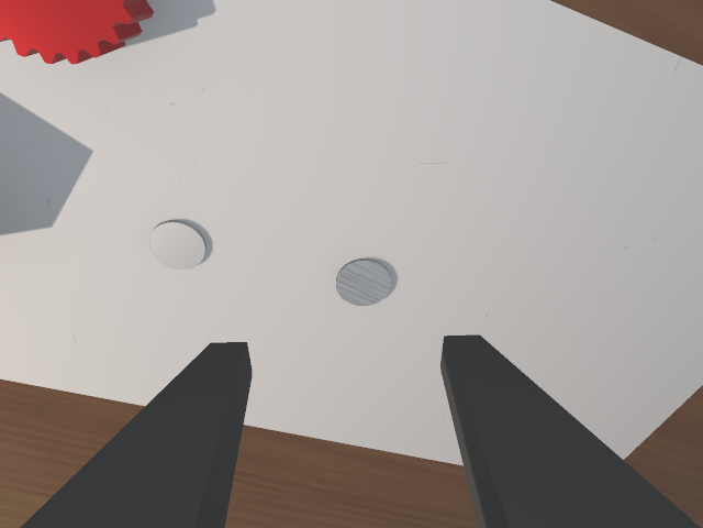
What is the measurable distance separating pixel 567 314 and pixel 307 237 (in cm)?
11.8

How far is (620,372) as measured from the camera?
0.222 metres

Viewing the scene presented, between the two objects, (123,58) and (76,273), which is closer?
(123,58)

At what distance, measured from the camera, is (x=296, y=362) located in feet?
0.696

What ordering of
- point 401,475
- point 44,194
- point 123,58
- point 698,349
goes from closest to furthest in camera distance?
1. point 123,58
2. point 44,194
3. point 698,349
4. point 401,475

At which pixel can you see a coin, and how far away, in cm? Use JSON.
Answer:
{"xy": [364, 282], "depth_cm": 18.6}

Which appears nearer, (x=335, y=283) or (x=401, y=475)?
(x=335, y=283)

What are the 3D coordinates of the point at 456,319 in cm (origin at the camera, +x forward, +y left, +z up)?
(20.1, -4.5, -2.4)

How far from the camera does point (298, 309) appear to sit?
0.196 m

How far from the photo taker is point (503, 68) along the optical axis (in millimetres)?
146

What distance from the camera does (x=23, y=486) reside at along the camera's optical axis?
25.8cm

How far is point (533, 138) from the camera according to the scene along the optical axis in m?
0.158

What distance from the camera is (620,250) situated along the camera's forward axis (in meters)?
0.184

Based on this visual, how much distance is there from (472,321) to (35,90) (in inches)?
7.09

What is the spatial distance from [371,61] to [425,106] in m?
0.023

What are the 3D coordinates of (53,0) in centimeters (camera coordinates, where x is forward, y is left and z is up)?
(11.7, 7.5, 6.6)

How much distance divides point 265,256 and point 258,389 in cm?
7.5

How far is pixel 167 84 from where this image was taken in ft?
0.477
